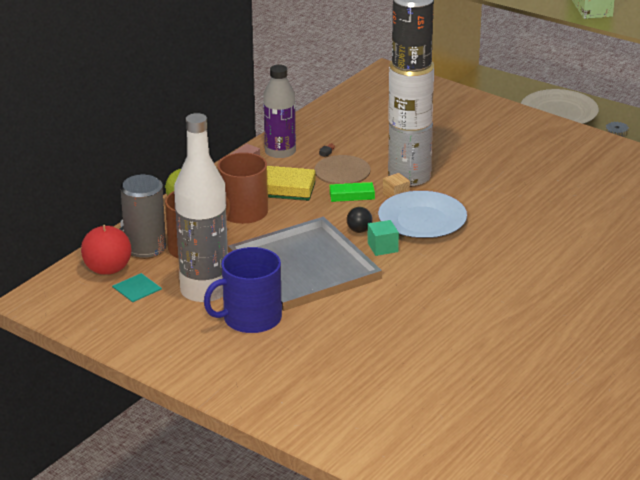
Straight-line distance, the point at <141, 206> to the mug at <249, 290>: 0.27 m.
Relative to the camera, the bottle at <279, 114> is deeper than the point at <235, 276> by 0.44 m.
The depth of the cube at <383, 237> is 2.79 m.
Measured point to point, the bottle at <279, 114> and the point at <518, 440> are 0.86 m apart.
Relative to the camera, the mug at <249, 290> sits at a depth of 2.59 m.
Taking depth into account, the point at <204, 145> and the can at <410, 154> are 0.49 m apart.
